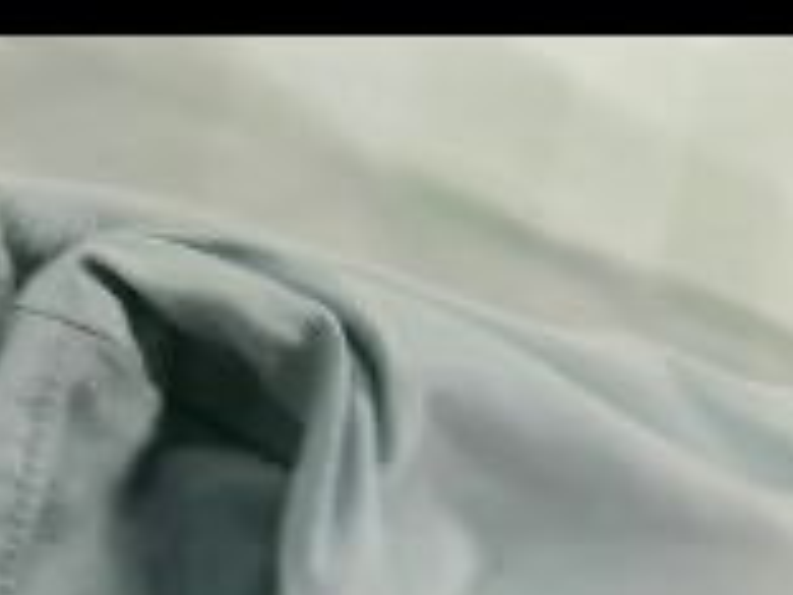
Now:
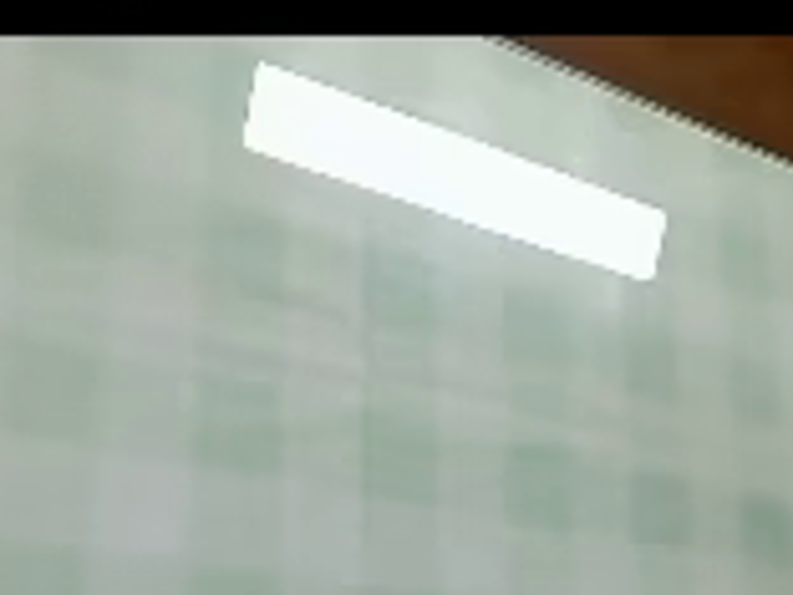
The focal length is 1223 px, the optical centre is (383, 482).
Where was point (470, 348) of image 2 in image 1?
[789, 356]
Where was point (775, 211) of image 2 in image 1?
out of view
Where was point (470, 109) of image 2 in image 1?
out of view
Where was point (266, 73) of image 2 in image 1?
out of view
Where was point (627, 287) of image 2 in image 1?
out of view
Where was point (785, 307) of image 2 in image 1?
out of view
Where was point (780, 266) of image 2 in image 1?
out of view
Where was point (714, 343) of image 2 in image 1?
out of view
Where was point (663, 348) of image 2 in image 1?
out of view
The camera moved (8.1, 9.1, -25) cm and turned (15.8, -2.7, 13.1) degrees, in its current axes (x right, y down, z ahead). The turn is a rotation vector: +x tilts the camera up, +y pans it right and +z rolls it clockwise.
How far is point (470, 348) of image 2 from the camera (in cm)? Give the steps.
Match in image 1: (789, 356)
Lens distortion: small
Without the rotation = (789, 356) rotated by (-15.8, 2.7, -13.1) degrees = (852, 596)
Disparity in x = 852 − 470 = 382 px
Pixels from centre = 852 − 383 = 469 px
Depth = (focal length × move right − pixels from centre × move ahead) / disparity = (1223 × 8.1 − 469 × (-25)) / 382 = (9906.3 − (-11725)) / 382 = 21631.3 / 382 = 56.6 cm
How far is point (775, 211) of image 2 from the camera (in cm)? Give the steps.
Match in image 1: out of view, so can't triangulate
Depth by eye ≈ 71.7 cm
